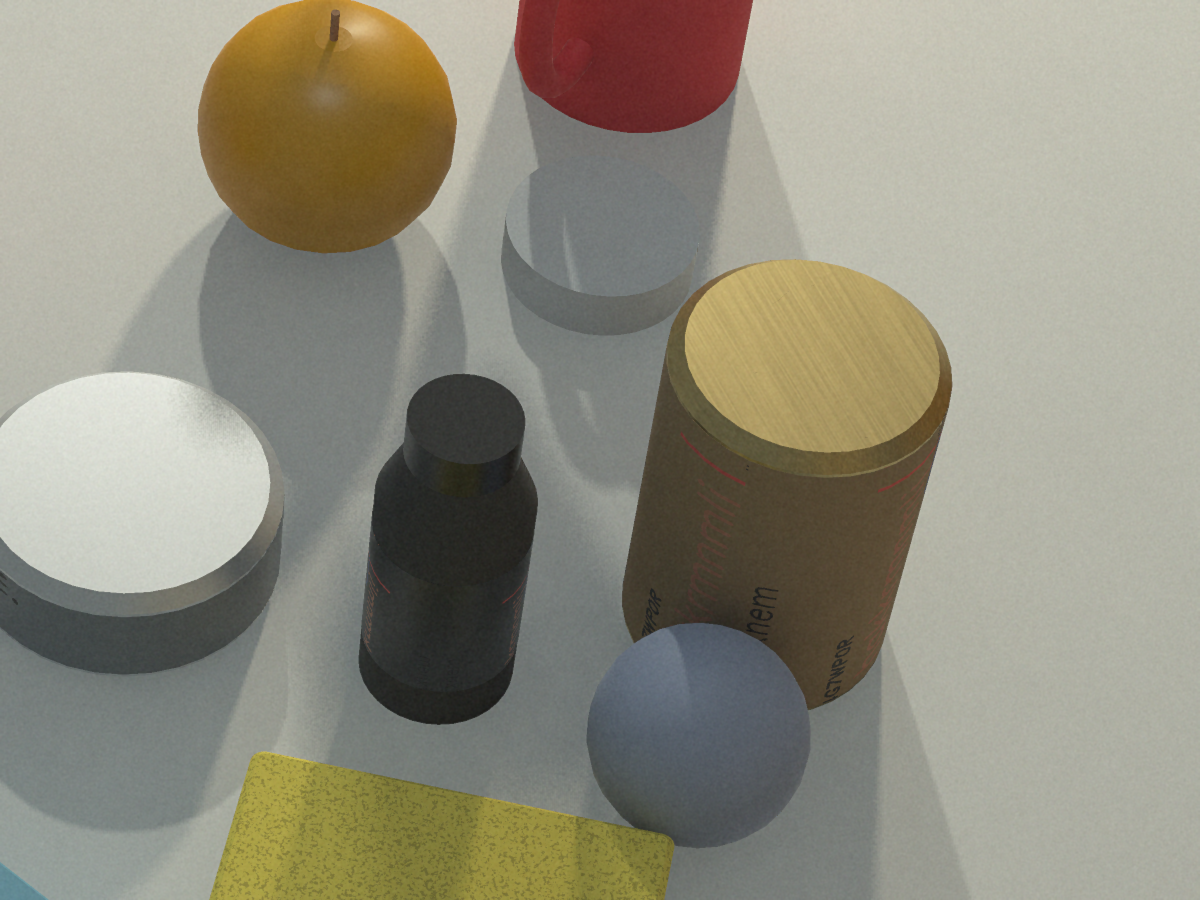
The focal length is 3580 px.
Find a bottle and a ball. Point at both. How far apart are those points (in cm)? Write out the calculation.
Bottle: at (449, 554), depth ≈ 90.8 cm
Ball: at (699, 734), depth ≈ 90.4 cm
Gap in the image plane ≈ 7.8 cm
Depth gap = 90.8 − 90.4 = 0.4 cm
Distance = √(gap in the image plane² + depth gap²) = √(7.8² + 0.4²) = 7.8 cm
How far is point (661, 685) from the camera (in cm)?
90.9
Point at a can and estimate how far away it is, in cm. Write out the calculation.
Location: (134, 523)
Edge pixels: (142, 373), (142, 674)
Span in the image = 674 − 373 = 301 px
Real span ≈ 8.6 cm
Depth = focal length × real span / span in the image = 3580 × 8.6 / 301 = 102.3 cm
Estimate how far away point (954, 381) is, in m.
1.064
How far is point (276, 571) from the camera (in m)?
0.977
